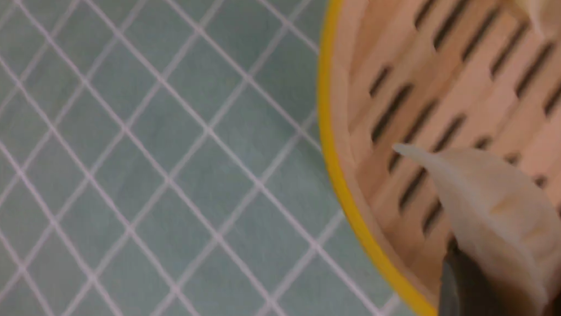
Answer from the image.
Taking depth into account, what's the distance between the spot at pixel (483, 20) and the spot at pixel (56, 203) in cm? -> 29.9
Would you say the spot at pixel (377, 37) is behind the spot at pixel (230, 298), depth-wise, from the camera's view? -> no
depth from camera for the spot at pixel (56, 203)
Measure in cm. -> 36.0
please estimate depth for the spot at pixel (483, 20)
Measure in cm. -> 22.2
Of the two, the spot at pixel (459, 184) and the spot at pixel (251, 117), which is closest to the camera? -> spot at pixel (459, 184)
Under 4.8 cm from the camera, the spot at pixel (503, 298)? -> no
